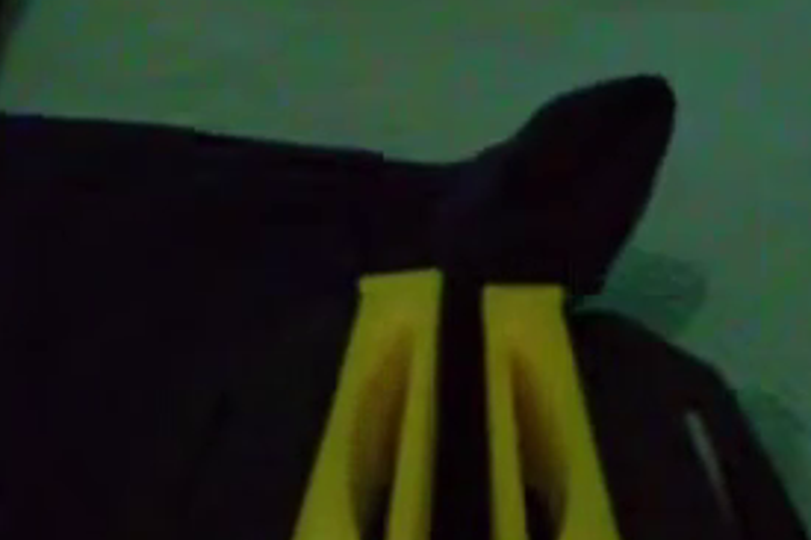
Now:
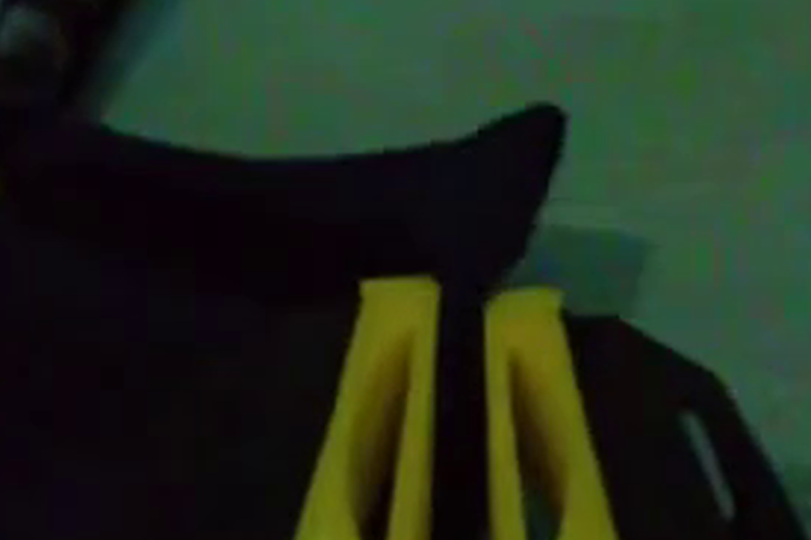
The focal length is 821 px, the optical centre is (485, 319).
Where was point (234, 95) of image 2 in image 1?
[107, 22]
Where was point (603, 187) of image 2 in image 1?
[349, 72]
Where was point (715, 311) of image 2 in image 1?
[413, 143]
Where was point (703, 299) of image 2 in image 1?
[406, 137]
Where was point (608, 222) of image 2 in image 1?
[351, 94]
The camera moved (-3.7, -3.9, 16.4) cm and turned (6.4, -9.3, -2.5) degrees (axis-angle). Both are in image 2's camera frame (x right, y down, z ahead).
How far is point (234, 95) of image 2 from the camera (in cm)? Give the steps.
Same point in image 1: (107, 22)
Lens distortion: too large to triangulate
Depth ≈ 35.6 cm
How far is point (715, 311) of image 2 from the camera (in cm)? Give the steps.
Same point in image 1: (413, 143)
Lens distortion: small
With the camera's turn undone = (413, 143) rotated by (-6.4, 9.3, 2.5) degrees = (552, 237)
Shift in x = 552 - 715 = -163 px
Pixels from centre = 552 - 485 = 67 px
Depth = (focal length * move right - pixels from centre * move ahead) / shift = (821 * (-3.7) - 67 * 16.4) / (-163) = (-3037.7 - 1098.8) / (-163) = -4136.5 / (-163) = 25.4 cm
